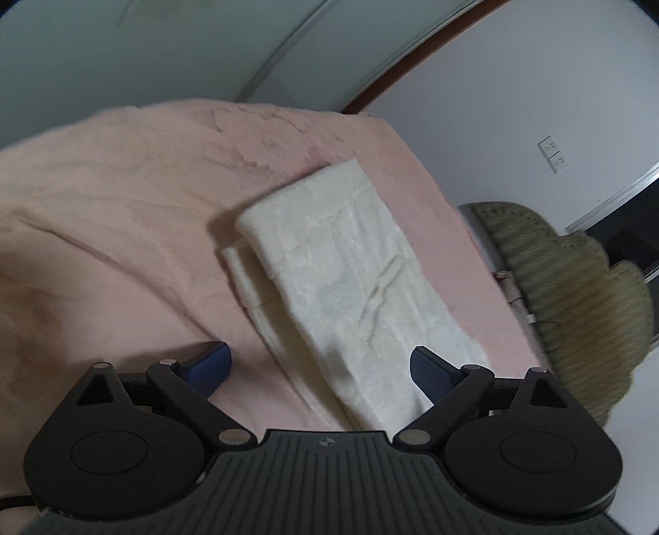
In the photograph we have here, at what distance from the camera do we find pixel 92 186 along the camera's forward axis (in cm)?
12.0

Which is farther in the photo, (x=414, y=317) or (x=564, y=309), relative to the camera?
(x=564, y=309)

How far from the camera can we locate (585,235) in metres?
1.220

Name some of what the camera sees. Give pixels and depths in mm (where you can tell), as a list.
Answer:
- cream-white pants (347, 284)
- pink bed (123, 214): 130 mm
- green padded headboard (577, 297): 1319 mm

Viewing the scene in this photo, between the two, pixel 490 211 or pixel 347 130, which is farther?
pixel 490 211

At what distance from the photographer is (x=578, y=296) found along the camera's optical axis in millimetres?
1310

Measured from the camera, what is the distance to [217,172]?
200 millimetres

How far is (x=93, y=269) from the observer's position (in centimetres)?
11.1

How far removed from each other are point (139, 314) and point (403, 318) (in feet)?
0.704

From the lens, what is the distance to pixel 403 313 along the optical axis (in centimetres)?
27.3

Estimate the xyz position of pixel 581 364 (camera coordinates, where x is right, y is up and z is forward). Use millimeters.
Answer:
(1624, -553, 1407)

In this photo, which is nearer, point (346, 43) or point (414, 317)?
point (414, 317)

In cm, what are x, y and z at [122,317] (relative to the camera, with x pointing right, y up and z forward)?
(-9.3, -1.8, 11.7)

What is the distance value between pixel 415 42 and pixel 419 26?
153mm

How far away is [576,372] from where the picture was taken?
4.713ft

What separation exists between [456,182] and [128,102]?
59.25 inches

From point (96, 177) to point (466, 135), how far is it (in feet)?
5.401

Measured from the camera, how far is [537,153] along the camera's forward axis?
1221 millimetres
